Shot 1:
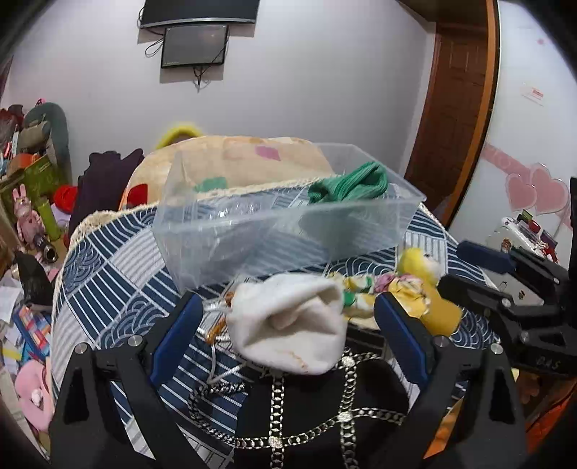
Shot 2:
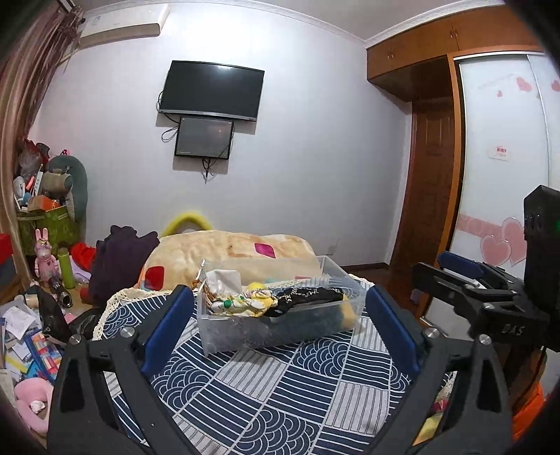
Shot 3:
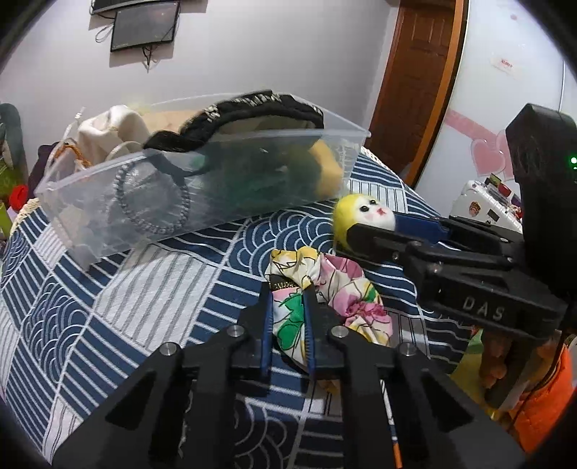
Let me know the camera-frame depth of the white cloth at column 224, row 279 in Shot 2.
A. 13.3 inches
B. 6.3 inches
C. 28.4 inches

A.

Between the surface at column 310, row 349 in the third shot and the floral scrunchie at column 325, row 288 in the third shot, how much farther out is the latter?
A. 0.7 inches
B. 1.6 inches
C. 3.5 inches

B.

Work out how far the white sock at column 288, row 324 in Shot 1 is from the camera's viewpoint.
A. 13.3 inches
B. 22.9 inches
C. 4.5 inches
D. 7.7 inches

C.

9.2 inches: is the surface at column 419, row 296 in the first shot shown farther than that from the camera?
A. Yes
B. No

B.

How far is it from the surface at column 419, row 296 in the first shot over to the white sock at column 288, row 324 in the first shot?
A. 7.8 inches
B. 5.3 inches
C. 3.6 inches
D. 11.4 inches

C.

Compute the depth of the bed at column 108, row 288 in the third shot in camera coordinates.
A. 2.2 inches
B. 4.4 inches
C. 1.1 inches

B.

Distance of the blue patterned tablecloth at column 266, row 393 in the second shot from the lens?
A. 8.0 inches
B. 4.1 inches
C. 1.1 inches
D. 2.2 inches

A.

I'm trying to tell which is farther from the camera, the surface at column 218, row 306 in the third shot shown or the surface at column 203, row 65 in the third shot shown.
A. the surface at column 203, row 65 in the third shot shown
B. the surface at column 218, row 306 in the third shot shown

A.

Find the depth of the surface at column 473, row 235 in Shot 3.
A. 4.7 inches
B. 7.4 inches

A.

